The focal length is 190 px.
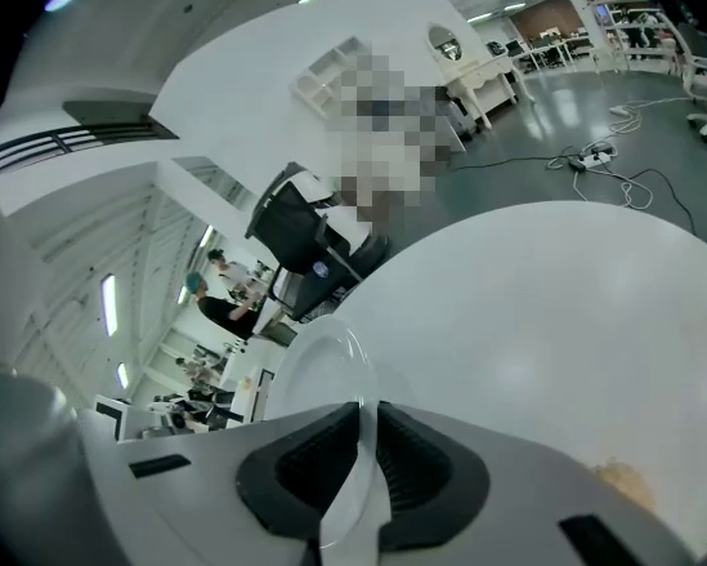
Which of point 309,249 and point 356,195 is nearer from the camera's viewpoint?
point 309,249

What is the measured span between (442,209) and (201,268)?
17.904ft

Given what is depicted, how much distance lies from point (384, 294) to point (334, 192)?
1.554 metres

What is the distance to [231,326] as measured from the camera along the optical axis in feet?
5.689

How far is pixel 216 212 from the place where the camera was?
1.729 m

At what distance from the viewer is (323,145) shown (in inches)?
87.38

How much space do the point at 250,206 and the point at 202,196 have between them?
3.129 m

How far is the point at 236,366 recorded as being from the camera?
9.809ft

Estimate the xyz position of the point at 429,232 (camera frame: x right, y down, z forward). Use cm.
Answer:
(59.3, -40.7, 145.6)

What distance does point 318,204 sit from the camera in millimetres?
1405

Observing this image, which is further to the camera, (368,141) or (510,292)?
(368,141)

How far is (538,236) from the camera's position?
0.121 m

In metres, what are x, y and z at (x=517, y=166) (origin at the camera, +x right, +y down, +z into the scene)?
(1.225, -0.939, 1.106)

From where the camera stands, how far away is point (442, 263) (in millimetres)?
185

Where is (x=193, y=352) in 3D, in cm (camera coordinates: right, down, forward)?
(-439.6, 176.0, 430.6)

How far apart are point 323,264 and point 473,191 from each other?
4.288 ft

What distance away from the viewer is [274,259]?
203.4cm

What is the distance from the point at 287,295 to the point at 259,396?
96.8 centimetres

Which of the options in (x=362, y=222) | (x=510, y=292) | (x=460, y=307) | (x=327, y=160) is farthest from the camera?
(x=327, y=160)

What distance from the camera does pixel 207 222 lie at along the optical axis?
1.719m

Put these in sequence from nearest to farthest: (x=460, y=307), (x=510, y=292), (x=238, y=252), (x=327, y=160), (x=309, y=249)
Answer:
1. (x=510, y=292)
2. (x=460, y=307)
3. (x=309, y=249)
4. (x=327, y=160)
5. (x=238, y=252)

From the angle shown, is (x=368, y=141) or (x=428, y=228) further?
(x=368, y=141)

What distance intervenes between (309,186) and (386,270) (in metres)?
1.404
